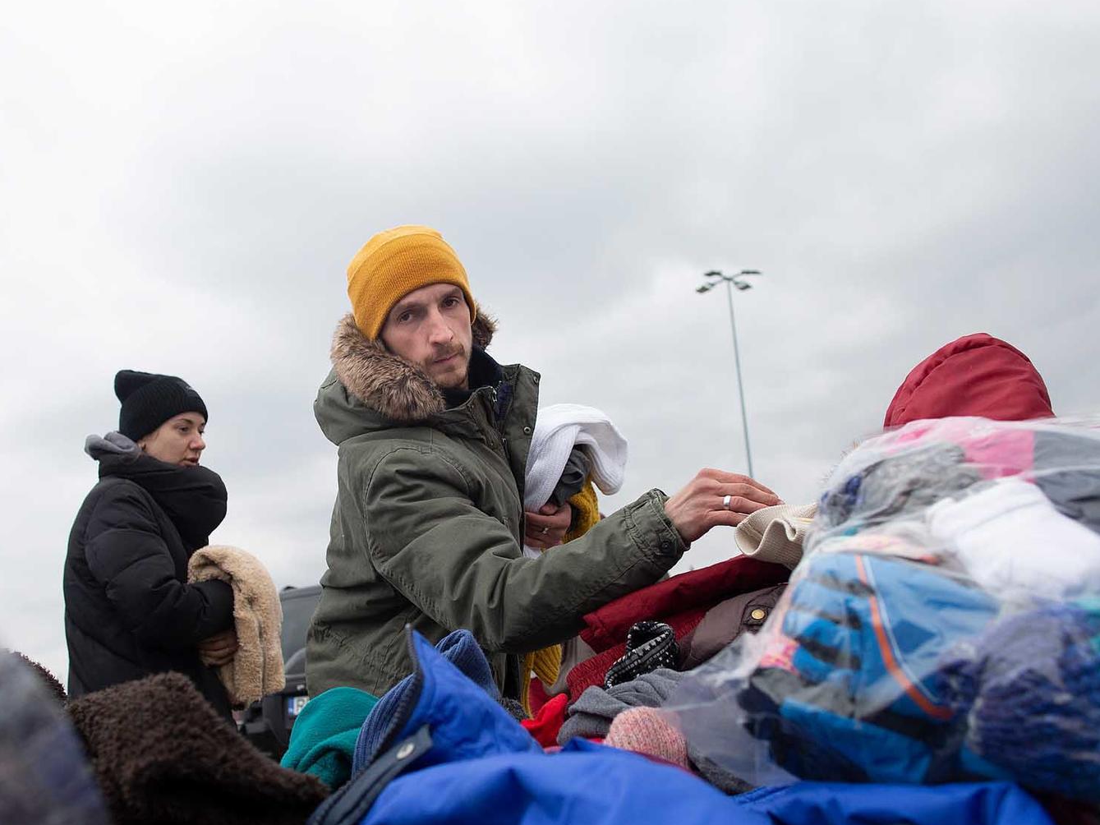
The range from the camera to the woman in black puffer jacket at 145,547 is 335.3 cm.
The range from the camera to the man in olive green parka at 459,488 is 221.6 cm.
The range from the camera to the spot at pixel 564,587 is 190.4 cm.
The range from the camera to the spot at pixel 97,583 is 339.1 cm.
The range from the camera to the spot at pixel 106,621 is 336.1 cm.
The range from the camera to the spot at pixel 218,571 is 364.4 cm.
